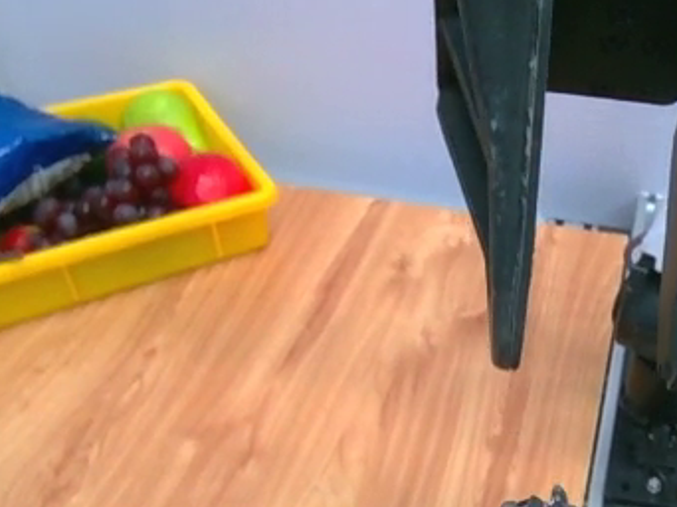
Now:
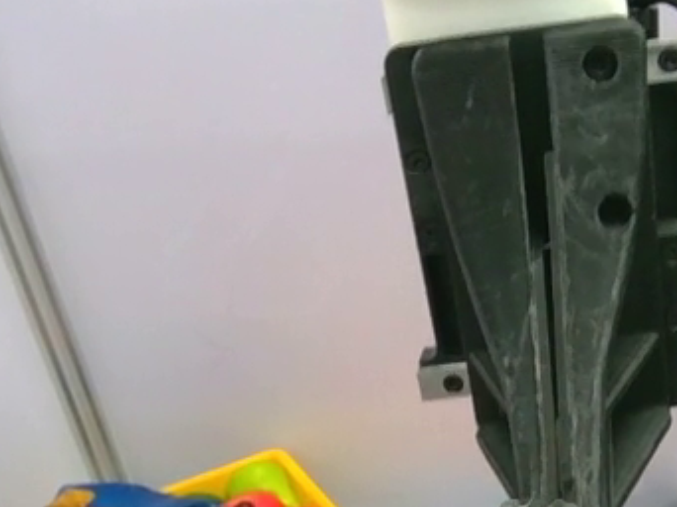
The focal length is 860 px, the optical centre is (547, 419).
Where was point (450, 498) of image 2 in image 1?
[382, 162]
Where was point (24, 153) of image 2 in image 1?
out of view
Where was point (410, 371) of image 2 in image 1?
[348, 3]
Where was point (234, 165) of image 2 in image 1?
out of view
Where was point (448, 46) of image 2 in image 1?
moved
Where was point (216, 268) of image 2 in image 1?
out of view
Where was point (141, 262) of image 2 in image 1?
out of view
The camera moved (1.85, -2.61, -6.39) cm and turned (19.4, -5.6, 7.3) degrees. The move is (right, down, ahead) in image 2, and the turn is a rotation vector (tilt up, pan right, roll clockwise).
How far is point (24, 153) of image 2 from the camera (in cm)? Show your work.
Same point in image 1: out of view, so can't triangulate
Depth: about 91.0 cm
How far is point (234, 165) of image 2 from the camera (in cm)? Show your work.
Same point in image 1: out of view, so can't triangulate
Depth: about 88.3 cm
